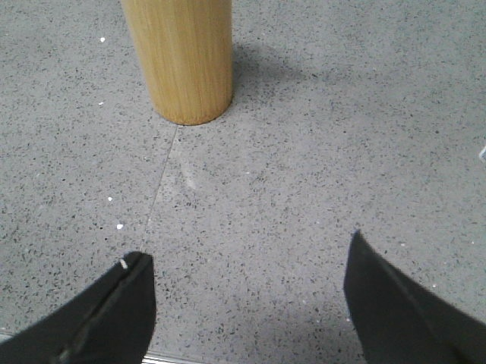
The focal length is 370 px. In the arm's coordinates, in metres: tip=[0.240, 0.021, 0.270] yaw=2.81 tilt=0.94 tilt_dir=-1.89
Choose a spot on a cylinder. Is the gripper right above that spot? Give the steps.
Cylinder: pixel (181, 37)
Where the gripper would land: (255, 352)
Offset right in the image ~ -0.046 m
Offset up in the image ~ 0.188 m
Image right, in the arm's axes = (cos(yaw), sin(yaw)) = (cos(2.81), sin(2.81)) = (-0.946, 0.326)
Image up, in the arm's axes = (-sin(yaw), cos(yaw)) = (-0.326, -0.946)
Move = offset right * image right + offset up * image up = -0.046 * (-0.946, 0.326) + 0.188 * (-0.326, -0.946) = (-0.018, -0.193) m
New position = tip + move = (0.240, 0.021) + (-0.018, -0.193) = (0.222, -0.172) m
Distance to move = sqrt((-0.018)**2 + (-0.193)**2) = 0.194 m
Lined up (within 0.02 m)? 0.194 >= 0.02, so no
